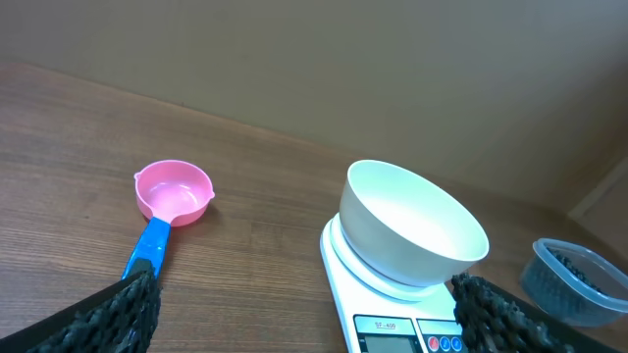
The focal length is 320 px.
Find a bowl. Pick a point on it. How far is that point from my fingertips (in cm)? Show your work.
Where the fingertips would meet: pixel (311, 290), depth ≈ 9.5 cm
Bowl: pixel (419, 211), depth ≈ 41.5 cm
Forward = object depth − fingertip depth = 41.5 − 9.5 = 32.0 cm
Right of the fingertips ≈ 13.7 cm
Down from the fingertips ≈ 1.0 cm
Total distance = √(forward² + right² + down²) = √(32.0² + 13.7² + 1.0²) = 34.8 cm
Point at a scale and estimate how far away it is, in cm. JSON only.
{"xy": [397, 320], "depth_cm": 30.4}
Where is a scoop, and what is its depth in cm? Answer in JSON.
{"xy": [175, 194], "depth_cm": 34.8}
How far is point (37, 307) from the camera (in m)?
0.217
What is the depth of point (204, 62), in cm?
54.1
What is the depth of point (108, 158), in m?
0.373
